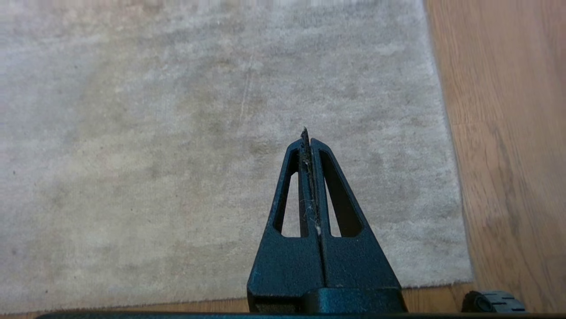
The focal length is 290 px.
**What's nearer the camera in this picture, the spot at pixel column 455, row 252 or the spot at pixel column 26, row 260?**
spot at pixel column 455, row 252

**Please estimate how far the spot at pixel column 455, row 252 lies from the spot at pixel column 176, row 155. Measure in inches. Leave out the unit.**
25.7

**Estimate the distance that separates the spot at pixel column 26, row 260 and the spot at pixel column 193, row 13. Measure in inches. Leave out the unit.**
28.9

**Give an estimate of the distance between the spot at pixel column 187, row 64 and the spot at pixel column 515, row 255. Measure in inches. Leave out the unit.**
34.1

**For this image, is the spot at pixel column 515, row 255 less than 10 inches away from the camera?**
no

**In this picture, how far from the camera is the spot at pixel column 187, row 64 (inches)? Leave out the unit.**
28.7

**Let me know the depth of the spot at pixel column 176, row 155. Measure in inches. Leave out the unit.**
27.1

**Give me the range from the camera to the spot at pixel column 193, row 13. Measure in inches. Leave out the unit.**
29.8

